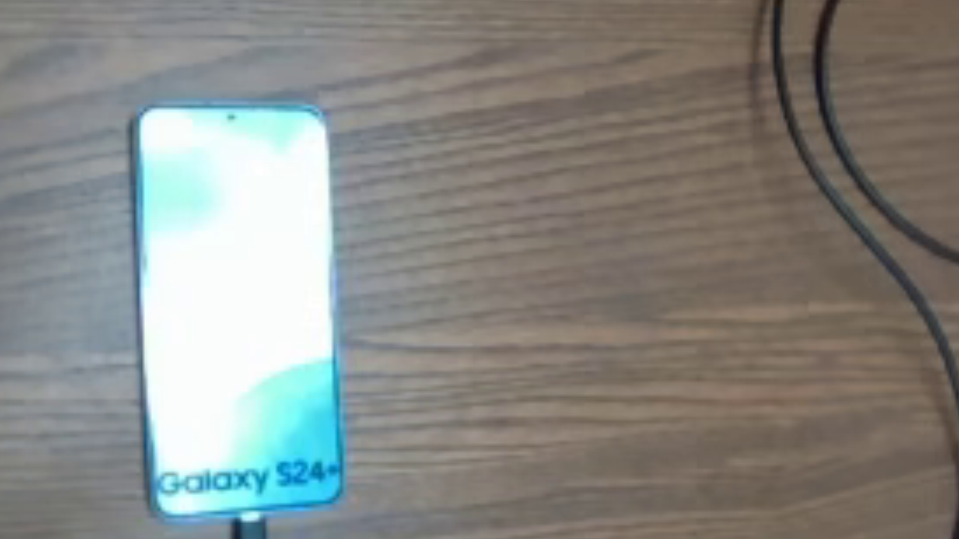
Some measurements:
Q1. To centre the smartphone in view, should the wrist camera pan left or right?
A1. left

Q2. Scanning sideways across the image, starting from which edge, left or right, would the smartphone turn up sooner?
A2. left

